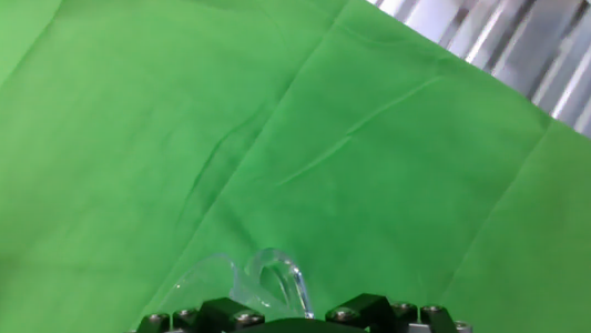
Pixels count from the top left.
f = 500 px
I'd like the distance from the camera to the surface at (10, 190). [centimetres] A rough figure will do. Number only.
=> 37
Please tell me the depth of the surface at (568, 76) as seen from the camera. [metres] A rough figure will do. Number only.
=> 0.39
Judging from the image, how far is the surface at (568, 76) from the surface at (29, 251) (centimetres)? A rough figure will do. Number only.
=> 43
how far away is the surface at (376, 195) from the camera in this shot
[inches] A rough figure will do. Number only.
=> 15
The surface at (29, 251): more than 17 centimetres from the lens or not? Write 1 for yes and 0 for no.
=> 1
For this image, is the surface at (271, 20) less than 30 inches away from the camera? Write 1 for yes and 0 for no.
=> 1
